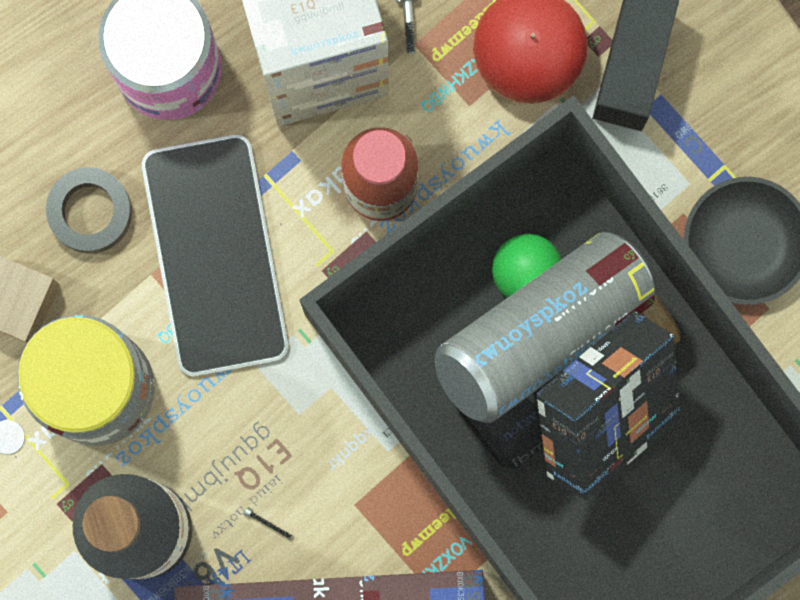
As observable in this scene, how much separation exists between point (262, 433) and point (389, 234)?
0.181m

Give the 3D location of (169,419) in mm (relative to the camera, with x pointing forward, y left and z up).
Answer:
(1998, 142, -74)

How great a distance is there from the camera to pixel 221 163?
6.571 ft

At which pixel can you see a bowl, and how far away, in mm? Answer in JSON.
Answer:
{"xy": [747, 238], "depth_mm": 2003}

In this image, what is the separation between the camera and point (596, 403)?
1850mm

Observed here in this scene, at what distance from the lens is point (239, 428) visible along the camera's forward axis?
1.997 metres

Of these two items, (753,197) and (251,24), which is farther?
(753,197)

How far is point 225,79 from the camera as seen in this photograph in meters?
2.016

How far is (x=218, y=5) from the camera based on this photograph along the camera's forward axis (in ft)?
6.628

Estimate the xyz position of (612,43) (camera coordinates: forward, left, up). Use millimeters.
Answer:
(1988, -130, 157)

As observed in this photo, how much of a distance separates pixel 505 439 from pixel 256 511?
17.0cm

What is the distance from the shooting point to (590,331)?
73.79 inches

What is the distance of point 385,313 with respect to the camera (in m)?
2.000

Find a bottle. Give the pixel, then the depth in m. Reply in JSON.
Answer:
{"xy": [380, 173], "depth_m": 1.872}

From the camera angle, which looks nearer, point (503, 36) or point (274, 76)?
point (274, 76)

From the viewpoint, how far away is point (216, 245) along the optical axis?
1998 mm

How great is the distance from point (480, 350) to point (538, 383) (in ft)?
0.144

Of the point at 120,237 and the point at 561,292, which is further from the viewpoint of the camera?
the point at 120,237

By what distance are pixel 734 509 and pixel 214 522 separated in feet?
1.048
